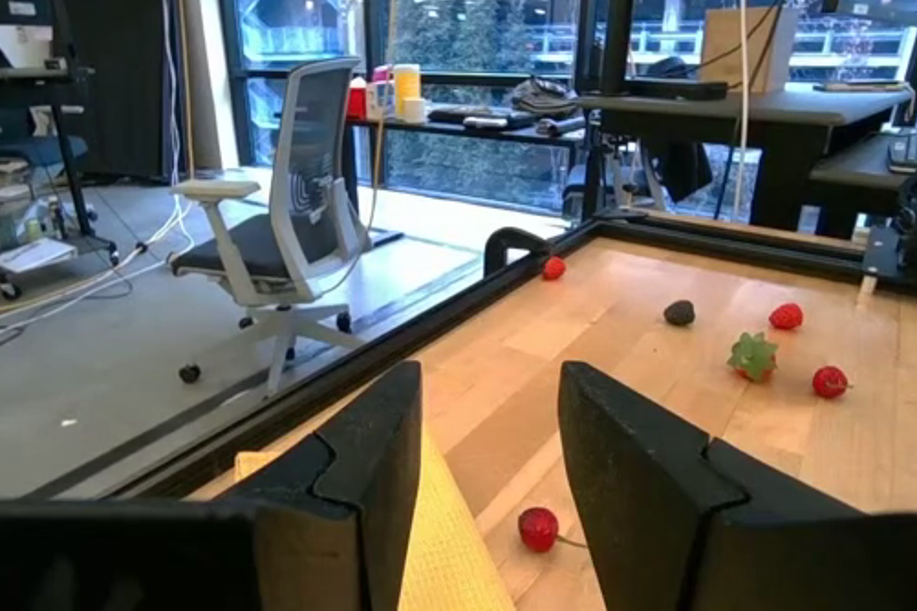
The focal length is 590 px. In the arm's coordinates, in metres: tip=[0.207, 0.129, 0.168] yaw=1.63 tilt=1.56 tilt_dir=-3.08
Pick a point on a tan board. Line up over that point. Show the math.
Tan board: at (451, 538)
Spot straight below the gripper: below the image
Error right in the image ≈ -0.001 m
Error up in the image ≈ 0.141 m
Image right, in the arm's axes = (cos(yaw), sin(yaw)) = (cos(1.63), sin(1.63)) = (-0.059, 0.998)
Image up, in the arm's axes = (-sin(yaw), cos(yaw)) = (-0.998, -0.059)
Move = error right × image right + error up × image up = -0.001 × (-0.059, 0.998) + 0.141 × (-0.998, -0.059) = (-0.141, -0.009) m
Target = tip + move = (0.207, 0.129) + (-0.141, -0.009) = (0.066, 0.120) m
Length of the move = √((-0.141)² + (-0.009)²) = 0.141 m
Lined up already (within 0.02 m)? 0.141 ≥ 0.02, so no
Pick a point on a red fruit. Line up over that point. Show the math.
Red fruit: at (537, 529)
Spot straight below the gripper: below the image
Error right in the image ≈ 0.045 m
Error up in the image ≈ 0.152 m
Image right, in the arm's axes = (cos(yaw), sin(yaw)) = (cos(1.63), sin(1.63)) = (-0.059, 0.998)
Image up, in the arm's axes = (-sin(yaw), cos(yaw)) = (-0.998, -0.059)
Move = error right × image right + error up × image up = 0.045 × (-0.059, 0.998) + 0.152 × (-0.998, -0.059) = (-0.154, 0.036) m
Target = tip + move = (0.207, 0.129) + (-0.154, 0.036) = (0.053, 0.165) m
Length of the move = √((-0.154)² + 0.036²) = 0.158 m
Lined up already (within 0.02 m)? 0.158 ≥ 0.02, so no
